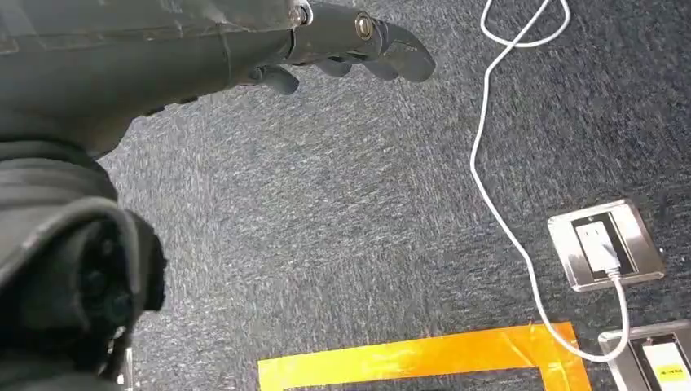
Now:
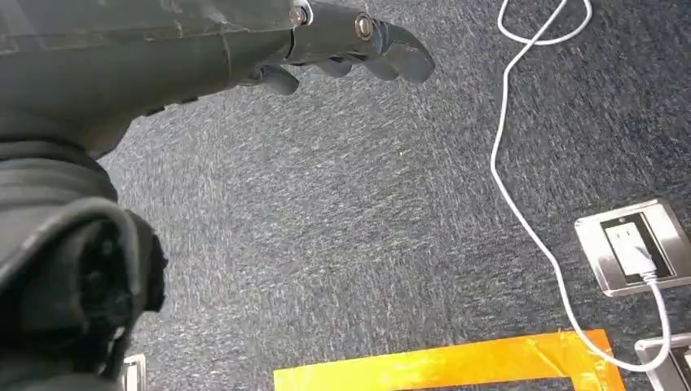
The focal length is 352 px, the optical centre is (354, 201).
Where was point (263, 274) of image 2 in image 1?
[249, 267]
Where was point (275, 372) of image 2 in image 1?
[260, 362]
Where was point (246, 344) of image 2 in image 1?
[231, 335]
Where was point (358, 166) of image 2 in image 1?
[343, 162]
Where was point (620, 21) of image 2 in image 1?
[596, 26]
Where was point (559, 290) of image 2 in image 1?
[531, 285]
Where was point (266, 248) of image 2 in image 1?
[251, 241]
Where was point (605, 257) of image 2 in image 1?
[574, 254]
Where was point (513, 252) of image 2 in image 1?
[489, 249]
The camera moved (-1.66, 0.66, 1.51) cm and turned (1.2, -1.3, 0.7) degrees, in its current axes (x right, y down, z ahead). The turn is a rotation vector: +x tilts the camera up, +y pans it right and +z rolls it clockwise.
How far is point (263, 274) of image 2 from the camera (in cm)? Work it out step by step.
Same point in image 1: (249, 267)
Lens distortion: small
Corrected for the turn = (249, 267) rotated by (-1.2, 1.3, -0.7) degrees = (258, 275)
Shift in x = 258 − 263 = -5 px, too small to triangulate
Estimated depth ≈ 86.2 cm
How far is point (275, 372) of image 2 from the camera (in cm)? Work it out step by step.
Same point in image 1: (260, 362)
Lens distortion: small
Corrected for the turn = (260, 362) rotated by (-1.2, 1.3, -0.7) degrees = (270, 371)
Shift in x = 270 − 275 = -5 px, too small to triangulate
Estimated depth ≈ 80.3 cm
